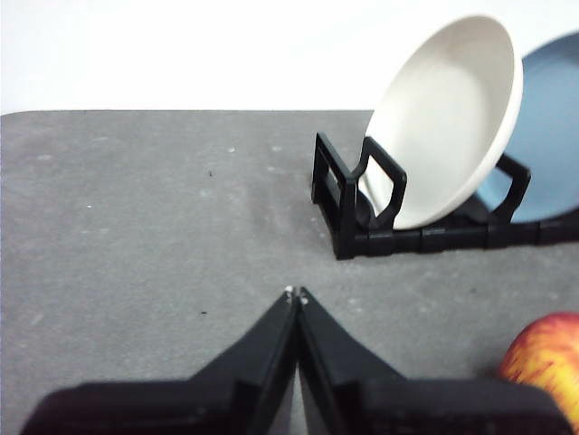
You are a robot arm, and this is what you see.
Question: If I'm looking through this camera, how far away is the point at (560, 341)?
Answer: 19.8 cm

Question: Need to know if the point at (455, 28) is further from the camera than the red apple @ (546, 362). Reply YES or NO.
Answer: YES

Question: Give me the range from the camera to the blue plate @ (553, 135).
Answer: 41.5 cm

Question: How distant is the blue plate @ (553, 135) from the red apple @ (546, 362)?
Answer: 30.4 cm

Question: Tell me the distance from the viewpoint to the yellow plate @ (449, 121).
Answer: 39.5 cm

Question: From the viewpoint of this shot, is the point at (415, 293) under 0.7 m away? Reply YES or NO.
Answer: YES

